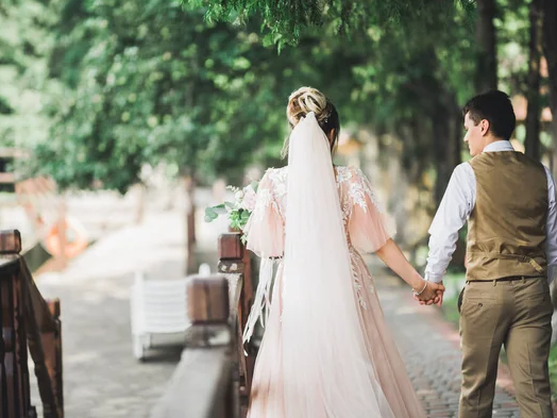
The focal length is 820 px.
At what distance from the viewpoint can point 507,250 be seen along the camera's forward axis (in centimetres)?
399

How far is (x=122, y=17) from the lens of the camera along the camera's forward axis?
13137mm

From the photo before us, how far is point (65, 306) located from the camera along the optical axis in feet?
48.6

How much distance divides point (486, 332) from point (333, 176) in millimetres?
1100

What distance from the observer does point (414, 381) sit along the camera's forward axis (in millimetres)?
7135

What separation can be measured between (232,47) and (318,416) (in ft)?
30.5

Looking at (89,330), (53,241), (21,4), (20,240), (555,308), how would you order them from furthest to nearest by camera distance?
(21,4) → (53,241) → (89,330) → (555,308) → (20,240)

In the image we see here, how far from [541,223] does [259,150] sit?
75.8 feet

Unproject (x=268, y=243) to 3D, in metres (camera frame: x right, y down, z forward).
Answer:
(-0.05, 0.18, 4.32)

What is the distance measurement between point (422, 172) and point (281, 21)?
15.2 metres

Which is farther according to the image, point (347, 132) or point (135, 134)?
point (347, 132)

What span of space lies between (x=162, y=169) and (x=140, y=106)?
2.13m

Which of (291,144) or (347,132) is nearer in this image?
(291,144)

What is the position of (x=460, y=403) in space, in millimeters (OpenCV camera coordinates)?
(949, 1012, 4252)

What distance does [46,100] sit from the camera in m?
15.6

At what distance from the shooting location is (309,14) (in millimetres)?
5360

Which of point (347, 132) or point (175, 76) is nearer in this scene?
point (175, 76)

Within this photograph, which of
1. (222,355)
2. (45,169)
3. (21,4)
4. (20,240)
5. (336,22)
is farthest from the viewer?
(21,4)

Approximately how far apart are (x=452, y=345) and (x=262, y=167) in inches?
958

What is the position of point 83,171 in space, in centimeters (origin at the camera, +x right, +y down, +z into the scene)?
(-349, -67, 1465)

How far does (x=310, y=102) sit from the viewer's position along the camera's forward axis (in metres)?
4.30

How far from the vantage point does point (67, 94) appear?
15.2 m

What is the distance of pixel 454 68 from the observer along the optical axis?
12.5 metres
